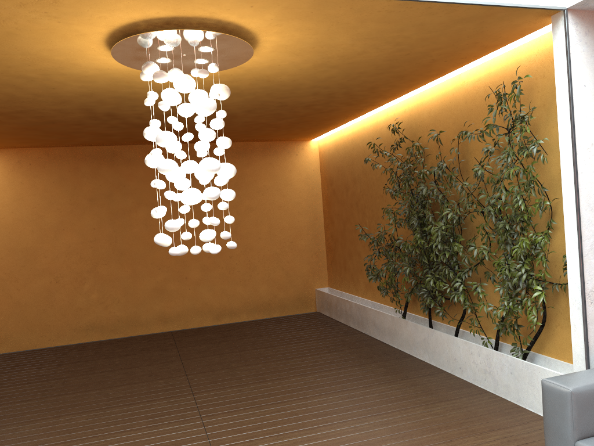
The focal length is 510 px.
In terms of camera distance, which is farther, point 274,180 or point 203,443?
point 274,180

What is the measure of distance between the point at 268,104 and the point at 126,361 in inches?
145

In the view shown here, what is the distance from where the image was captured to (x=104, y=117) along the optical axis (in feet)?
19.4

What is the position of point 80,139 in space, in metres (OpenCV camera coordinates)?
(-3.05, -1.18, 7.25)

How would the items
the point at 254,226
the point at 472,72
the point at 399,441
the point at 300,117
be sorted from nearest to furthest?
the point at 399,441, the point at 472,72, the point at 300,117, the point at 254,226

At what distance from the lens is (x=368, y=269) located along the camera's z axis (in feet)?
21.2

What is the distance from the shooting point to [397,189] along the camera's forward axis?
615cm

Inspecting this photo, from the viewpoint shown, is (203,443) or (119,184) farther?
(119,184)

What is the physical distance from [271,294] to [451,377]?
4.22 meters

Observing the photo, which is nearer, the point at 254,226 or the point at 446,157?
the point at 446,157

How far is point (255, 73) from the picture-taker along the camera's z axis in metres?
4.58

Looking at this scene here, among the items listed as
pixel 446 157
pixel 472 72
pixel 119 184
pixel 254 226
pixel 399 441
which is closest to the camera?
pixel 399 441

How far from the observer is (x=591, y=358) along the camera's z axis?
11.8 ft

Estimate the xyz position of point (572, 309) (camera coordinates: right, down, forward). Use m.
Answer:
(1.97, 0.61, 3.67)

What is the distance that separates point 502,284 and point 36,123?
533cm

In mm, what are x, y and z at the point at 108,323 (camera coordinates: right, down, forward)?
(-2937, 1556, 8001)

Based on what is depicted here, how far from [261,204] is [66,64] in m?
5.00

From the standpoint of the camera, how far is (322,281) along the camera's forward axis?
907 centimetres

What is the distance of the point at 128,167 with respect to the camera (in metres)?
8.10

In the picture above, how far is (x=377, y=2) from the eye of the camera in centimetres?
320

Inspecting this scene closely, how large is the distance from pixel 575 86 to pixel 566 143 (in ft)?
1.28

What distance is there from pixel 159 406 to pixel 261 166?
15.7 feet

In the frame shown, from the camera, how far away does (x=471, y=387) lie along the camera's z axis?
4.77m
